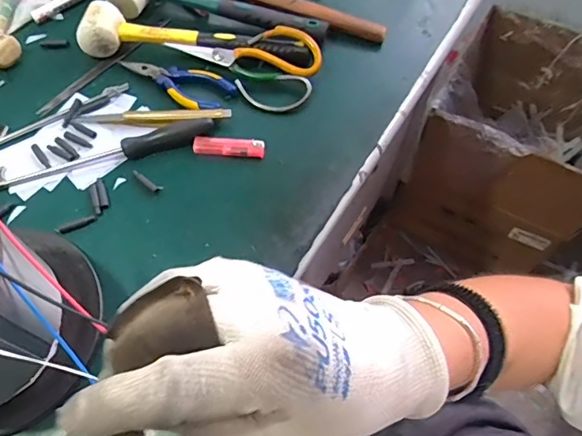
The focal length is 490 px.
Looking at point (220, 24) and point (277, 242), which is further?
point (220, 24)

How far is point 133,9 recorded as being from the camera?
62.6 cm

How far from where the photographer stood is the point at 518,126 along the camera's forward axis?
1.385 m

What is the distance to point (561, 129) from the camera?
133.0 cm

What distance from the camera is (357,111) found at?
58.7cm

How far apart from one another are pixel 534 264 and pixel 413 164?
1.333 feet

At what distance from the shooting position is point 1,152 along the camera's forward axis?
1.785 ft

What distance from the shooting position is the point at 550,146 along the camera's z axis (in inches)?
54.46

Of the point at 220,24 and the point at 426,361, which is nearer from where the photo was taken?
the point at 426,361

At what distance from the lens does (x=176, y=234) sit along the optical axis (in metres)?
0.499

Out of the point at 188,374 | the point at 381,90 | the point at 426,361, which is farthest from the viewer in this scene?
the point at 381,90

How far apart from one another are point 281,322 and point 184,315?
36 mm

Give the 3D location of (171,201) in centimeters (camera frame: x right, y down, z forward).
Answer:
(-12.9, -1.7, 51.3)

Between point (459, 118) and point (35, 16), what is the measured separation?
2.525 feet

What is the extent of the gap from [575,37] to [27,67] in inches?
43.22

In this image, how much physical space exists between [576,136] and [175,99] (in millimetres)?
1141

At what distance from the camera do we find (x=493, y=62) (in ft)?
4.134

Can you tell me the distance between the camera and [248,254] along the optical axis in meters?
0.487

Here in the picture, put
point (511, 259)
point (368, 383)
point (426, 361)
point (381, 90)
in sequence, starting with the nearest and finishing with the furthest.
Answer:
point (368, 383) → point (426, 361) → point (381, 90) → point (511, 259)

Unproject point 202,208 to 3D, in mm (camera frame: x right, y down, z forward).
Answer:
(-95, -10, 513)

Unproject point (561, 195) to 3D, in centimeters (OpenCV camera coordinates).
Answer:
(52.0, -4.2, 99.0)

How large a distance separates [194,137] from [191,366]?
41.2 centimetres
